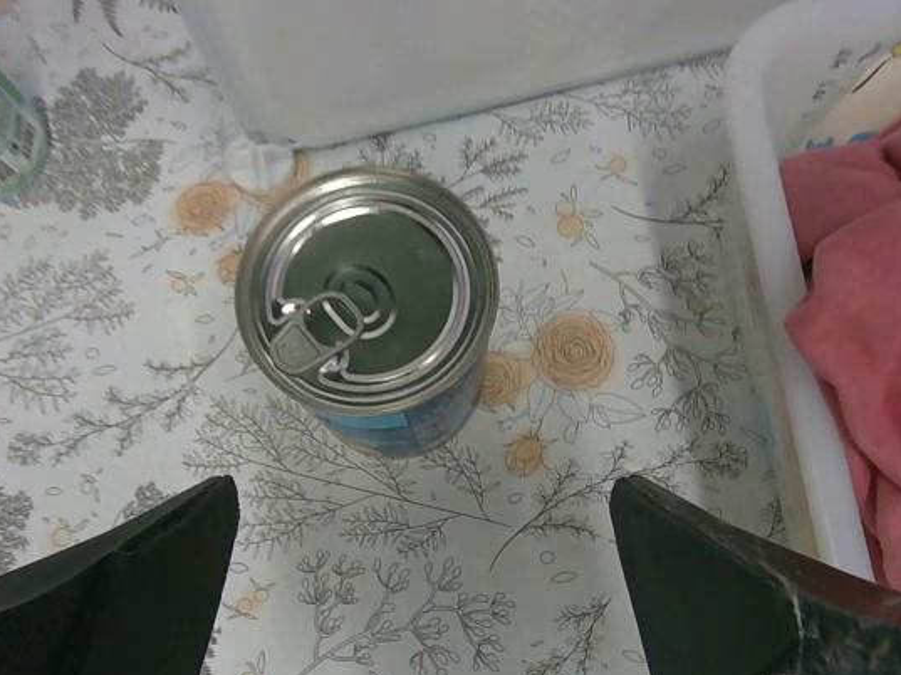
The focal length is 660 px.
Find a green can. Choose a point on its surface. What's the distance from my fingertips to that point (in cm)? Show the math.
Where the fingertips would meet: pixel (425, 492), depth ≈ 14.9 cm
Green can: pixel (368, 272), depth ≈ 21.6 cm
Ahead = object depth - fingertip depth = 21.6 - 14.9 = 6.7 cm
Right of the fingertips ≈ -1.9 cm
Down from the fingertips ≈ -6.4 cm
Total distance = sqrt(ahead^2 + right^2 + down^2) = sqrt(6.7^2 + (-1.9)^2 + (-6.4)^2) = 9.5 cm
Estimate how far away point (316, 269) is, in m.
0.22
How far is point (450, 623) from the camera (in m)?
0.30
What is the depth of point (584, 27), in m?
0.30
